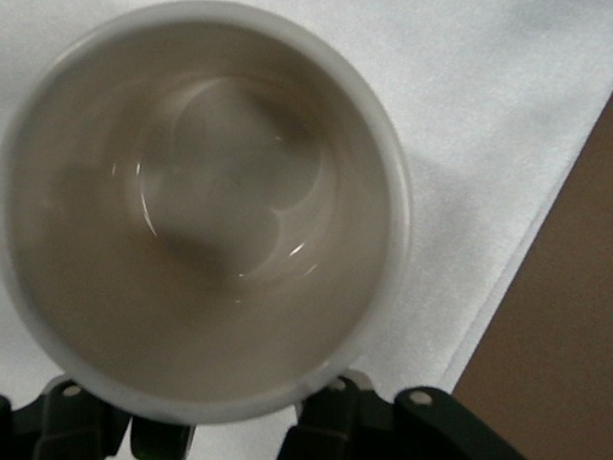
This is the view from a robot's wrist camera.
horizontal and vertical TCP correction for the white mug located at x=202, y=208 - 0 inches left, 2 inches up.
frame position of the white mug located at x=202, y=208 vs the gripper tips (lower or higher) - Higher.
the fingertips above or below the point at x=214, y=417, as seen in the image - Above.
